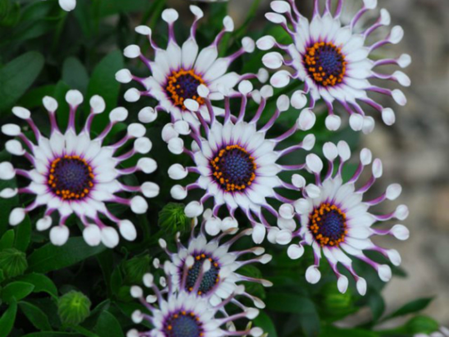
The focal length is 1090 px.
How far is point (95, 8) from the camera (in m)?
0.463
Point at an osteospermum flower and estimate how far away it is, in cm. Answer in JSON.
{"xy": [238, 160], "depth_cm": 37.4}
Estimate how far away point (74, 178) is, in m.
0.353
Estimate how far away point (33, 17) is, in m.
0.434
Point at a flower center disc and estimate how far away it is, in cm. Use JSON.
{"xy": [233, 168], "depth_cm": 37.2}
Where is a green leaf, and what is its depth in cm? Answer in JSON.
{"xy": [105, 86], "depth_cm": 40.6}
